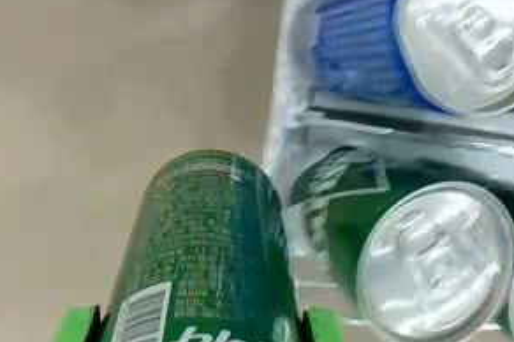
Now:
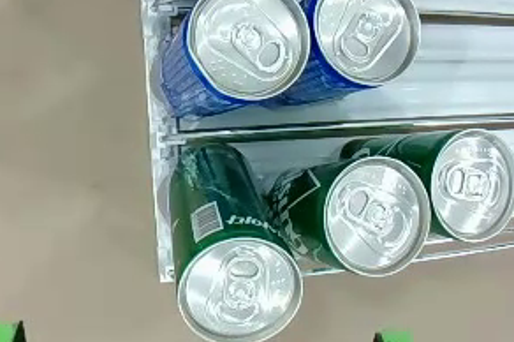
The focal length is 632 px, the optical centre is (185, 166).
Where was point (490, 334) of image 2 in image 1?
out of view
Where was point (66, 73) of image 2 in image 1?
[183, 7]
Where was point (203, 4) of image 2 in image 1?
out of view
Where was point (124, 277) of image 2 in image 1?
hidden
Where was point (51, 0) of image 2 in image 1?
out of view
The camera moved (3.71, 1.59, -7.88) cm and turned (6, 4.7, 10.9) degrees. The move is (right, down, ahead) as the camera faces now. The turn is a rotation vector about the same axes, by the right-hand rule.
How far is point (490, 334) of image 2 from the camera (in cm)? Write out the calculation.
Match in image 1: out of view, so can't triangulate
Depth by eye ≈ 42.7 cm
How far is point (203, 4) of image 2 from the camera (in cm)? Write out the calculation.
Match in image 1: out of view, so can't triangulate
Depth by eye ≈ 25.4 cm
